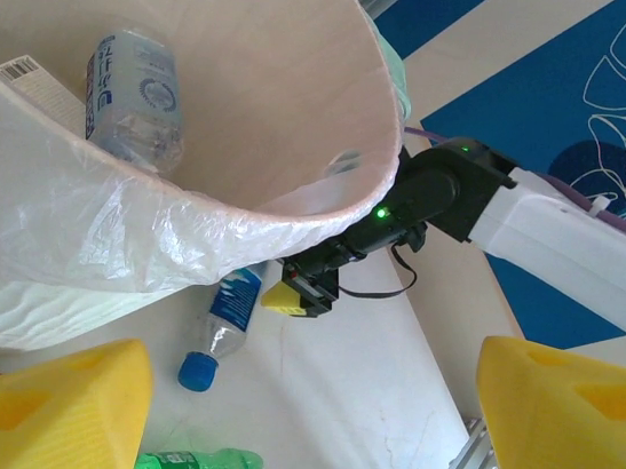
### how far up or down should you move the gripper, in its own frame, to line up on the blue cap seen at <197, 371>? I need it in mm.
It's 236 mm down.

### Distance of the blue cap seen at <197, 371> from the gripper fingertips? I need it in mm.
It measures 334 mm.

